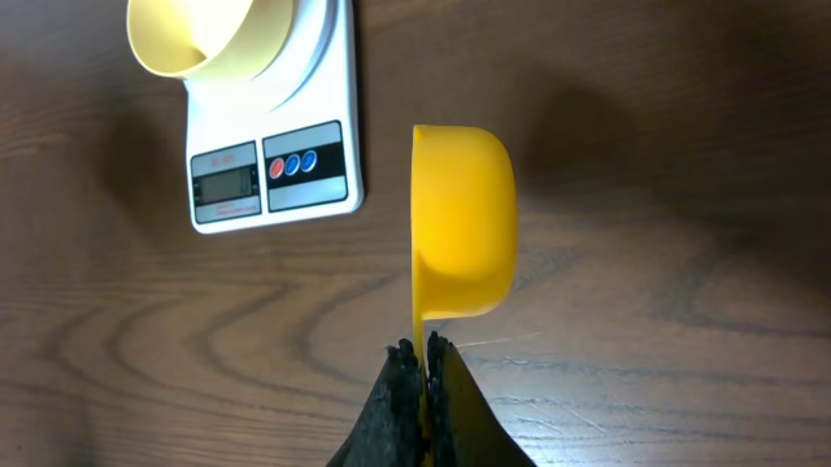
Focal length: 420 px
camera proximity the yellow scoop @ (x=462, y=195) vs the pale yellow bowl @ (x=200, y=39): yellow scoop
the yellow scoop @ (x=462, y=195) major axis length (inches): 2.0
